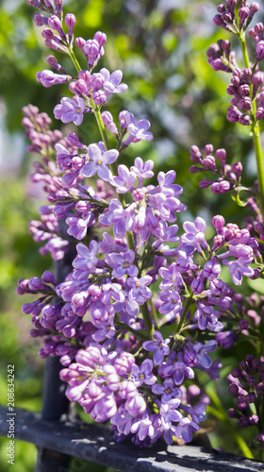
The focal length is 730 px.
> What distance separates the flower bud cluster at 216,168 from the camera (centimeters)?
35.7 cm
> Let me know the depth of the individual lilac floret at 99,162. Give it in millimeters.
316 mm
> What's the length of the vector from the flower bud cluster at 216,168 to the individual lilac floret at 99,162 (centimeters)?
6.9 cm
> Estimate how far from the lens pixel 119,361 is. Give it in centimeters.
30.7 cm
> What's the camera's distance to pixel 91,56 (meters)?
0.334 m
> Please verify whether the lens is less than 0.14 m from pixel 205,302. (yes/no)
no
